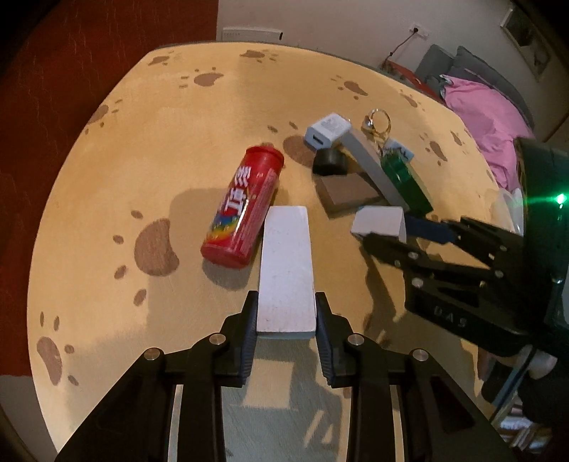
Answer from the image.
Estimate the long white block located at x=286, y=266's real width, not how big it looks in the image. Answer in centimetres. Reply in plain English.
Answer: To grasp the long white block located at x=286, y=266, the gripper must open about 2.8 centimetres.
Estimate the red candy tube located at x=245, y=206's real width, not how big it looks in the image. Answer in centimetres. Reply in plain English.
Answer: To grasp the red candy tube located at x=245, y=206, the gripper must open about 2.9 centimetres.
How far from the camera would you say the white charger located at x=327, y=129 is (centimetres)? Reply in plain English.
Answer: In this image, the depth of the white charger located at x=327, y=129 is roughly 18.7 centimetres.
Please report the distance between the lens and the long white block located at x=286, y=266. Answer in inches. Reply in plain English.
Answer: The range from the camera to the long white block located at x=286, y=266 is 4.7 inches.
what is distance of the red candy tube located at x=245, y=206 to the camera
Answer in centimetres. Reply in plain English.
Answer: The depth of the red candy tube located at x=245, y=206 is 13.3 centimetres.
